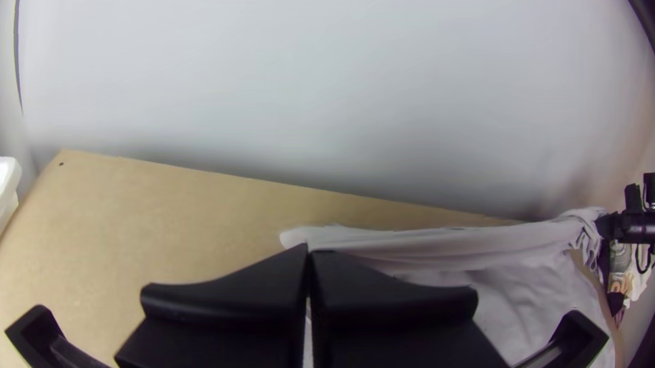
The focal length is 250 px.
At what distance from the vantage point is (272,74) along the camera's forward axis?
0.856ft

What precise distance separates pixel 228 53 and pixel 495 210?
0.575 meters

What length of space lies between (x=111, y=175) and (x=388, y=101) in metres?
0.319

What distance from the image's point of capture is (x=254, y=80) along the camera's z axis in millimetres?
263

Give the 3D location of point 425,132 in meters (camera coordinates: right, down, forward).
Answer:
(0.138, -0.072, 0.324)

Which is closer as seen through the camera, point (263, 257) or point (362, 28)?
point (263, 257)

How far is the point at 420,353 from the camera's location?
34 millimetres

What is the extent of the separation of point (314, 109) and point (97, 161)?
260mm

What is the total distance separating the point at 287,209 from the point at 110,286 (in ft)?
0.502

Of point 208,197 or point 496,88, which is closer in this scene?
point 208,197

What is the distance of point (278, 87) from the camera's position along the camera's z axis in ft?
0.892

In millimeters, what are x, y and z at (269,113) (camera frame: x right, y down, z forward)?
(-71, -88, 292)

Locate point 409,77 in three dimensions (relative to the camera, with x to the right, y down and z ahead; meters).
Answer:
(0.103, -0.130, 0.273)

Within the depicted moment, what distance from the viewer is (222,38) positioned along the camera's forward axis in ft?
0.739

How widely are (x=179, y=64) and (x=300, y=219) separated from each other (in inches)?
9.27

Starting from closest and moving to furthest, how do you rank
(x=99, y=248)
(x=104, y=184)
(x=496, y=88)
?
(x=99, y=248), (x=104, y=184), (x=496, y=88)

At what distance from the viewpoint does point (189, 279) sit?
13.1cm

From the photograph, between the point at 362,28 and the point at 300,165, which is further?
the point at 300,165

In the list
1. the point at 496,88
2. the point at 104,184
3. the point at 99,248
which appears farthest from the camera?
the point at 496,88

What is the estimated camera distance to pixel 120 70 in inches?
8.53

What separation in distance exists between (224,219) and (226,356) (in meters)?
0.157

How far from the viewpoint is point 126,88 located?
0.773ft

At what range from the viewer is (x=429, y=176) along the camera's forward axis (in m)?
0.374
